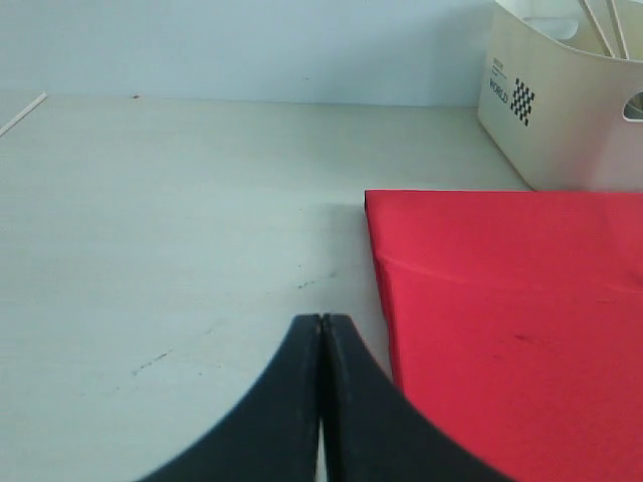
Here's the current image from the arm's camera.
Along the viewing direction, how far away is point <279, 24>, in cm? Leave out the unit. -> 59.9
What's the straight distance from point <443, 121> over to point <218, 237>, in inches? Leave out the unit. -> 13.5
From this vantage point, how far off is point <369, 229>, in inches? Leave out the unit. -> 15.7
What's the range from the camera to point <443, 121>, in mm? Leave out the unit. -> 620
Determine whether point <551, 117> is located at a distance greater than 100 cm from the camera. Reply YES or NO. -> NO
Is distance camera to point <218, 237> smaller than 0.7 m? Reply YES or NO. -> YES
